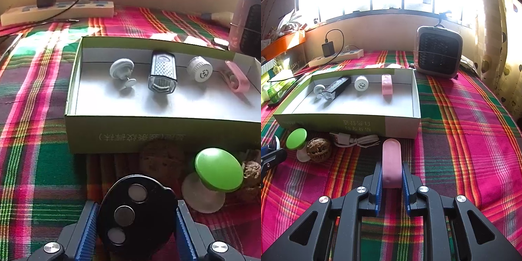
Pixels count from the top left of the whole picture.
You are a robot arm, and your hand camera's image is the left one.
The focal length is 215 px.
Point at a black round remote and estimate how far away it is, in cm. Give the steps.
Pixel: (137, 217)
Opposite edges: (103, 199), (170, 236)
Size in pixels = √((170 − 103)² + (236 − 199)²) = 77 px
True size ≈ 4.1 cm
Depth = focal length × true size / size in pixels = 215 × 4.1 / 77 = 11.4 cm
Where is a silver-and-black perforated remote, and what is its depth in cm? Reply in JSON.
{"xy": [162, 72], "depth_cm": 19.6}
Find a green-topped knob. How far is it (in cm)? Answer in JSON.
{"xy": [218, 169], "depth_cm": 12.2}
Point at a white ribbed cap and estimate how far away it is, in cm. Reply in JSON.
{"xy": [199, 68], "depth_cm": 22.1}
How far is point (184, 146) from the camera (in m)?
0.15
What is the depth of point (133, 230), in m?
0.11
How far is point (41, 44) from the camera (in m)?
0.27
